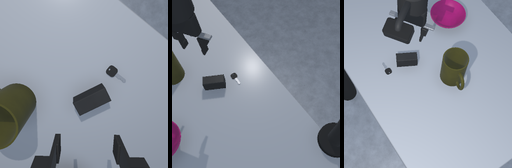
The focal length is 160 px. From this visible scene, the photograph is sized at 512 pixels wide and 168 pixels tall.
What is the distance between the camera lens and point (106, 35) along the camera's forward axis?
0.992 ft

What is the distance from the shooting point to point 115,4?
29.1 centimetres

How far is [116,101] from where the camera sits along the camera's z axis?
334 mm

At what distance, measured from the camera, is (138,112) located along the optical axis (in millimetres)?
342

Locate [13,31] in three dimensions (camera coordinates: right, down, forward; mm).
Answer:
(-131, -96, 291)

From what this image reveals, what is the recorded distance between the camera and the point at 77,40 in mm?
301

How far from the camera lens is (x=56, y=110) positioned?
0.331 m

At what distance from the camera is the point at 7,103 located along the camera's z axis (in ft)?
0.726

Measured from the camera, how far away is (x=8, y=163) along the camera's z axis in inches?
13.91

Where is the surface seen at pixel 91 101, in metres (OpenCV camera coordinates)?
(0.014, 0.032, 0.288)

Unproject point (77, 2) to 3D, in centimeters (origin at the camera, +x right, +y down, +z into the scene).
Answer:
(-1.2, -14.6, 28.6)

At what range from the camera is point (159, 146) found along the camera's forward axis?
0.363m
